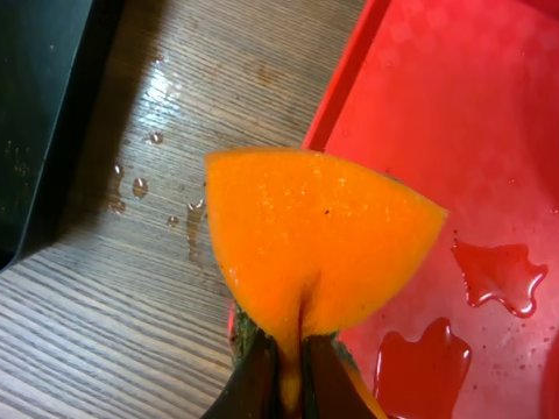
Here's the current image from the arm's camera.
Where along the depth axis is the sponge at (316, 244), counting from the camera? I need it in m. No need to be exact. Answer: approximately 0.09m
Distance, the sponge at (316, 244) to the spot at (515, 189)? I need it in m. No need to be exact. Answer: approximately 0.20m
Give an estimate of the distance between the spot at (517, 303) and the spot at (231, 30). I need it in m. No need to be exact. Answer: approximately 0.25m
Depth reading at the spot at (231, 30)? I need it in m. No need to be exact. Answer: approximately 0.23m
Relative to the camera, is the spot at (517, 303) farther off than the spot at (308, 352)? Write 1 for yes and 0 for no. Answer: 1
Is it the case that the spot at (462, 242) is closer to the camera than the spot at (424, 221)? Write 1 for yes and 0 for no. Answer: 0
